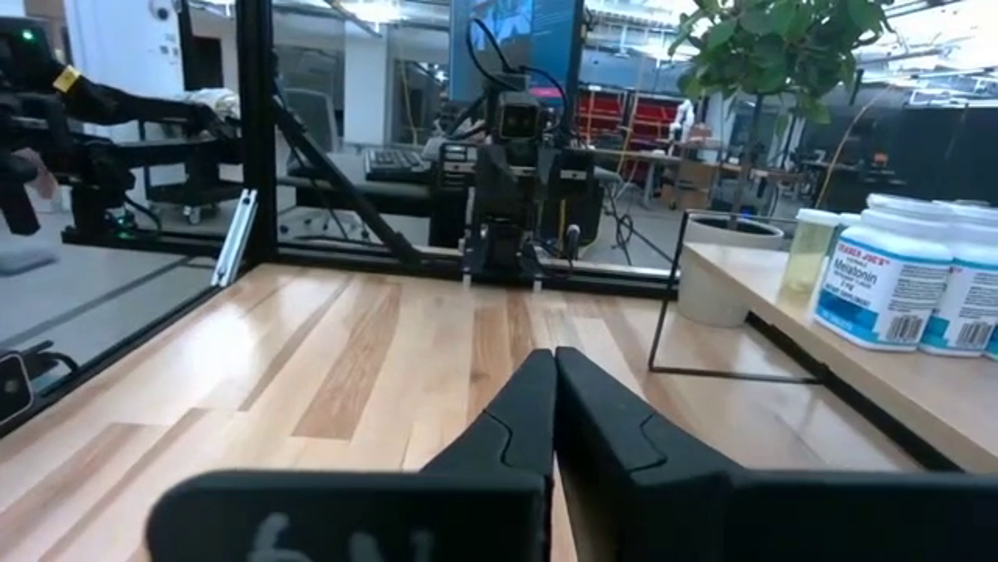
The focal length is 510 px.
Is the bottle at column 889, row 267 located on the left relative to the gripper in this image? Reply YES or NO.
NO
How far in the gripper's pointing direction does the bottle at column 889, row 267 lie beyond the fingertips, in millimeters? Roughly is fine.
176 millimeters
